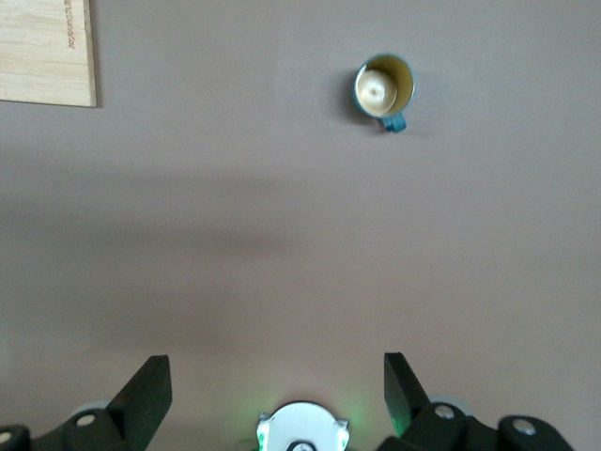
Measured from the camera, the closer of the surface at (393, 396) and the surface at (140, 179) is the surface at (393, 396).
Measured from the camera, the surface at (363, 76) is 57.1 centimeters away.
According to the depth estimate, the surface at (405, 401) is 11.7 centimeters from the camera.
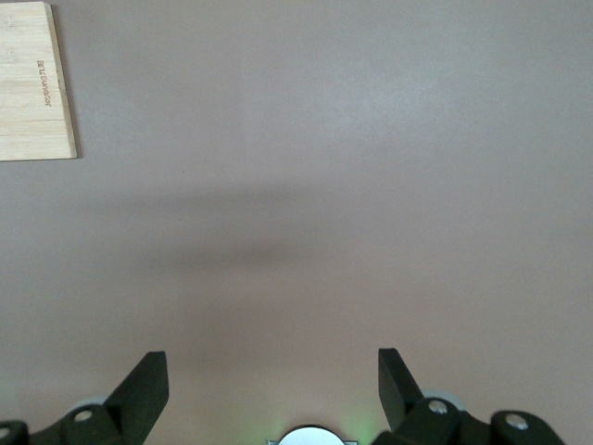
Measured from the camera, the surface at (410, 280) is 63.8 centimeters away.
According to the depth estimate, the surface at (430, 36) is 54.4 centimeters from the camera.
